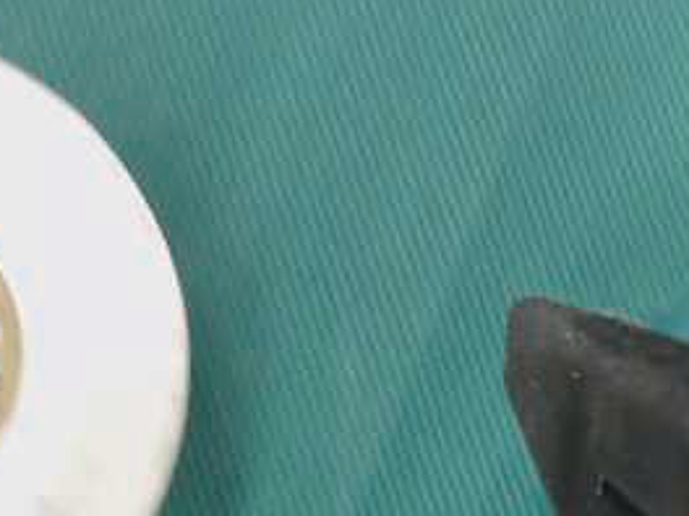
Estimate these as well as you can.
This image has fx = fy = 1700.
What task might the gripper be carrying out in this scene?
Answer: Possibly approaching a round white object
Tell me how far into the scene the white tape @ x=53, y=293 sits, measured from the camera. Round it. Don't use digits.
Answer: Twenty centimetres.
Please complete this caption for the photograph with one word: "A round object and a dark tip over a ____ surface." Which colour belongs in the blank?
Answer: Teal
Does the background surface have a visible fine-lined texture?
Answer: Yes, it has fine lines.
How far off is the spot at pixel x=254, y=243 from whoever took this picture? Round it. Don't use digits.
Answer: Twenty-two centimetres.
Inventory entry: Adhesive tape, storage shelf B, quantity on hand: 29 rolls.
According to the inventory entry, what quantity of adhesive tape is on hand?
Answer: 29 rolls
